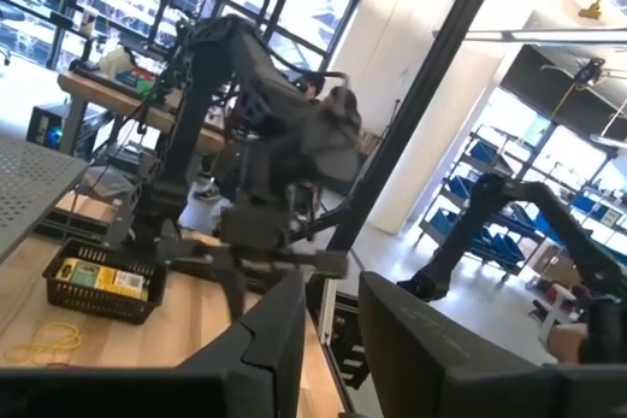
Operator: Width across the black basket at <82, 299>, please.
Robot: around 15.8 centimeters
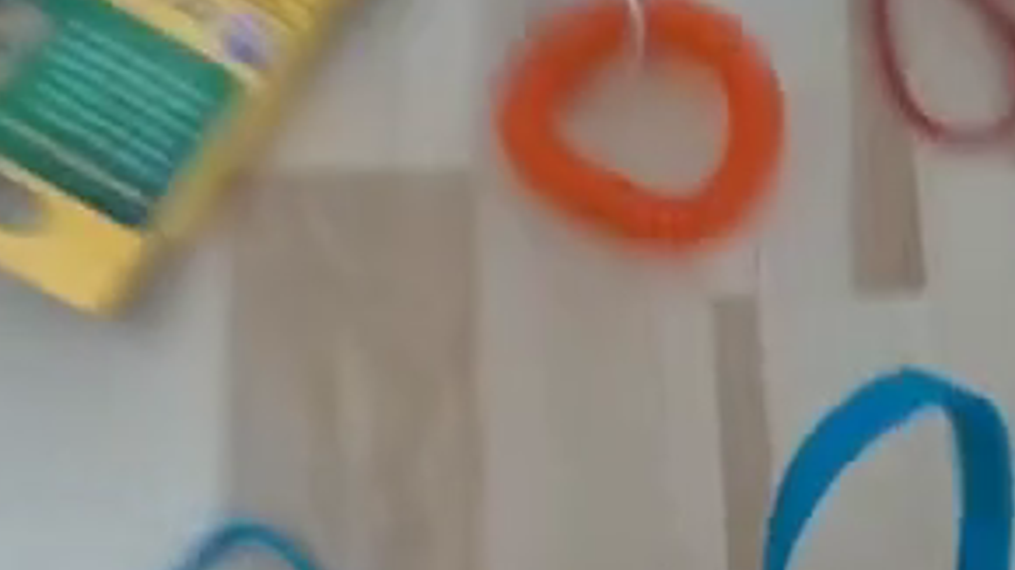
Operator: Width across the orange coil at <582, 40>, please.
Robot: around 5.5 centimeters
